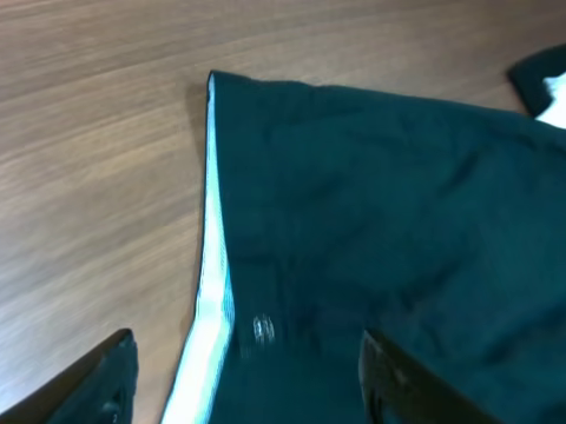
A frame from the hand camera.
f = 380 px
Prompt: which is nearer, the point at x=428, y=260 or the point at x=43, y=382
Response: The point at x=43, y=382 is closer.

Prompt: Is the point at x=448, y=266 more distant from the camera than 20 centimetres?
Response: yes

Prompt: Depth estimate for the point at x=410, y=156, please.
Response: Estimated at 39.5 centimetres.

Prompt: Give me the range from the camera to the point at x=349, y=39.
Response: The depth is 41.3 centimetres.

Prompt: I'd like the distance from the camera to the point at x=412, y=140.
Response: Approximately 40.1 centimetres.

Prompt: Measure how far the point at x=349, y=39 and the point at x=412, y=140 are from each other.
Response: 12.7 centimetres

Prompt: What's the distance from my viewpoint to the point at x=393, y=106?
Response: Its depth is about 40.5 centimetres.

